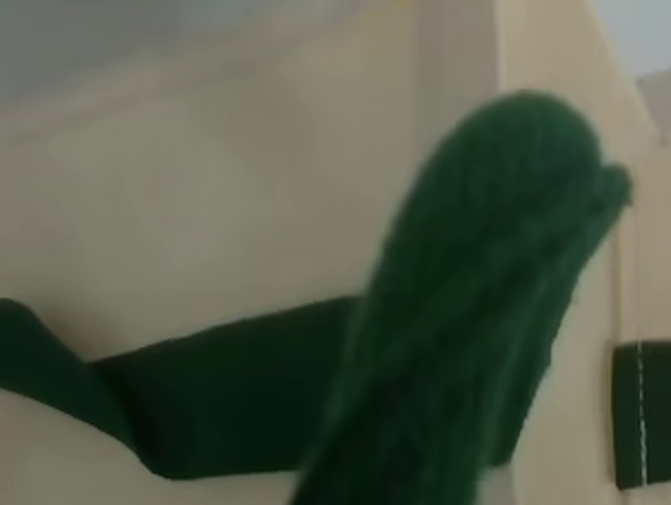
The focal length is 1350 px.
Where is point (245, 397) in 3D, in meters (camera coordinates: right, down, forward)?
(-0.026, 0.042, 0.390)

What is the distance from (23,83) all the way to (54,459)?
0.147 meters

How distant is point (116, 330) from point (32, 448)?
0.054 m

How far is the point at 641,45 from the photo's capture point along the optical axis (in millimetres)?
551

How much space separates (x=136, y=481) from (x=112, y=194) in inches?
3.60

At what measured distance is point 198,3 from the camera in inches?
20.63

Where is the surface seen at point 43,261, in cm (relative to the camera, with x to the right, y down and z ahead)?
(-9.7, 0.3, 45.0)

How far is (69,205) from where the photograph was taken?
0.443m

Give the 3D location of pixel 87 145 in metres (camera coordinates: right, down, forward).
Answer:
(-0.080, -0.035, 0.440)

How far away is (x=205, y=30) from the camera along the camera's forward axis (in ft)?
1.723

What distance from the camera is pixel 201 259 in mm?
406

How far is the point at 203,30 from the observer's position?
52.5cm

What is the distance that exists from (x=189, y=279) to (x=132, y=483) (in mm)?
69

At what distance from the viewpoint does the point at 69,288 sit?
440 mm

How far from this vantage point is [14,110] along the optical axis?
1.529ft

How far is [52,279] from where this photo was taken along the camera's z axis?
1.460 ft
